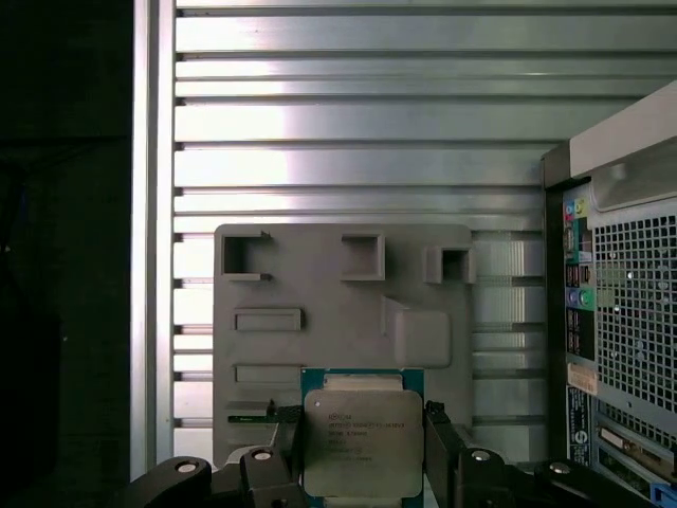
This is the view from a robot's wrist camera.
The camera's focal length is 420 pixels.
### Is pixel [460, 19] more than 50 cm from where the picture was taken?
No

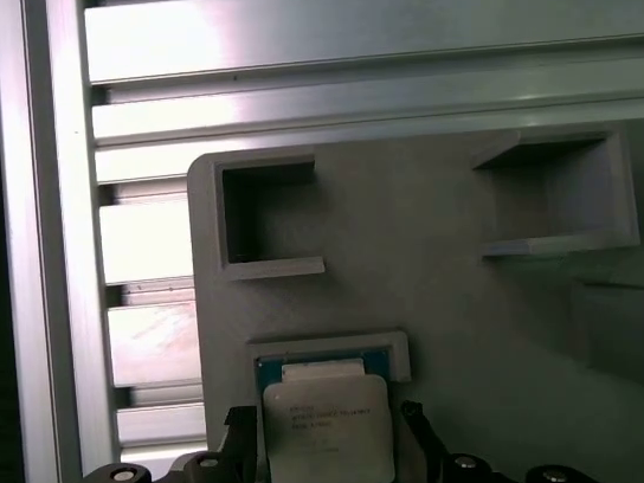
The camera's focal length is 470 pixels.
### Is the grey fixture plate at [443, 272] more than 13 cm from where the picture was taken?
Yes

